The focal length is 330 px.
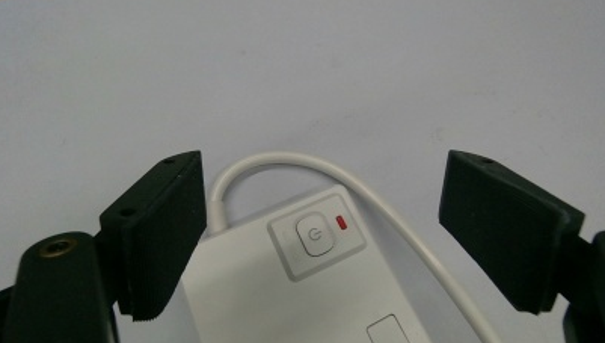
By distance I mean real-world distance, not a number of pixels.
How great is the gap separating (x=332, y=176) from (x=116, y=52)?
0.17m

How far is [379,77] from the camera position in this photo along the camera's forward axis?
22.4 centimetres

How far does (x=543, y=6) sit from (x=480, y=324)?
0.27 meters

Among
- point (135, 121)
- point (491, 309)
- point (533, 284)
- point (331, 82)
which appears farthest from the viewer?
point (331, 82)

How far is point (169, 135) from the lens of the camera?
196mm

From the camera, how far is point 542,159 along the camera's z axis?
204 mm

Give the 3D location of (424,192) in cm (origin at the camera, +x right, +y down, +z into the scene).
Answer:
(7.1, 1.2, 19.0)

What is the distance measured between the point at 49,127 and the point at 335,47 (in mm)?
190

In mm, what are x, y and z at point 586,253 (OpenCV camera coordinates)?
(59, 17, 68)

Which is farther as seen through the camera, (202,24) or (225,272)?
(202,24)

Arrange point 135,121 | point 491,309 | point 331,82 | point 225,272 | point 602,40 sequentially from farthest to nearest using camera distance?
point 602,40, point 331,82, point 135,121, point 491,309, point 225,272

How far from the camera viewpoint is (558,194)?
194 millimetres

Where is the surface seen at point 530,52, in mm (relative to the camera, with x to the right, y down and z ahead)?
(171, -90, 243)

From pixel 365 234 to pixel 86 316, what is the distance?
0.12m

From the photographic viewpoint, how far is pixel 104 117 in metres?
0.20

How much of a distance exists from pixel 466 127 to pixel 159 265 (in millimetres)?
201

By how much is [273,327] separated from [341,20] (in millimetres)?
214

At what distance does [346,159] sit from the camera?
0.642 ft

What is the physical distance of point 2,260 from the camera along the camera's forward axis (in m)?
0.16

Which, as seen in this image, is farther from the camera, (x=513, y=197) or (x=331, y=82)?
(x=331, y=82)

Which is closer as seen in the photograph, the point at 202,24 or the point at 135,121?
the point at 135,121

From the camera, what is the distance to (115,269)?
0.225 feet

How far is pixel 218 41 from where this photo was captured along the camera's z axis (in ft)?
0.75
